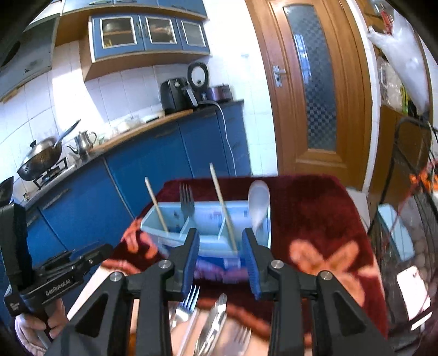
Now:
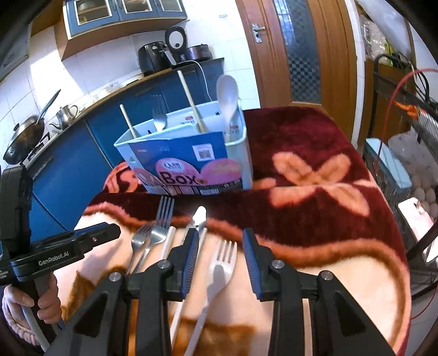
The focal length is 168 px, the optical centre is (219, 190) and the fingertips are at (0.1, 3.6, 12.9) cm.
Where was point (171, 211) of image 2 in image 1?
[196, 296]
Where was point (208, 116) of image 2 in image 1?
[236, 214]
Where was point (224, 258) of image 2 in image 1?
[240, 340]
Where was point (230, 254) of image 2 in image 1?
[245, 338]
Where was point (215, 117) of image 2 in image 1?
[243, 218]
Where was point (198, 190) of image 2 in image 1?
[220, 278]
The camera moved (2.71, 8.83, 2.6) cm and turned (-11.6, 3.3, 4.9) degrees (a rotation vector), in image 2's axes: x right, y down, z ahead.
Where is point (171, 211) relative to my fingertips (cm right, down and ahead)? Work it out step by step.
In image 1: (196, 296)
Lens distortion: too large to triangulate
Depth ≈ 22.1 cm
Right of the camera ≈ -6.5 cm
Down from the camera ≈ 2.9 cm
From the fingertips = (right, down, depth) − fingertips = (-6.5, 2.9, 22.1) − (0.1, 3.6, 12.9) = (-6.6, -0.7, 9.2) cm
Would closing now pinch that exact spot? no
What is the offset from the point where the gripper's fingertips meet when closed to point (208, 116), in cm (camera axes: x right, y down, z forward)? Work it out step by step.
In image 1: (236, 214)
Lens distortion: too large to triangulate
Depth ≈ 22.0 cm
Right of the camera ≈ -1.6 cm
Down from the camera ≈ -10.4 cm
From the fingertips = (right, down, depth) − fingertips = (-1.6, -10.4, 22.0) − (0.1, 3.6, 12.9) = (-1.7, -14.0, 9.1) cm
Would closing now pinch that exact spot? no
